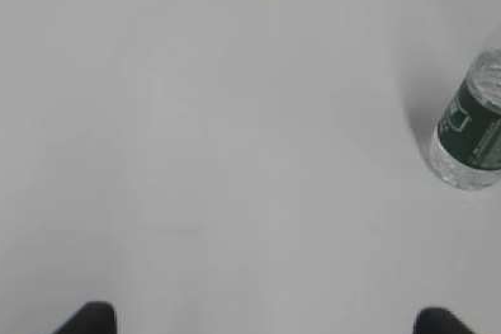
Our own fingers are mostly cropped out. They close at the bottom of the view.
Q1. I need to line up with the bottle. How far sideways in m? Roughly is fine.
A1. 0.14m to the right

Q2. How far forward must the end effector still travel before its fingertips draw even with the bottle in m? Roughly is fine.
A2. about 0.26m

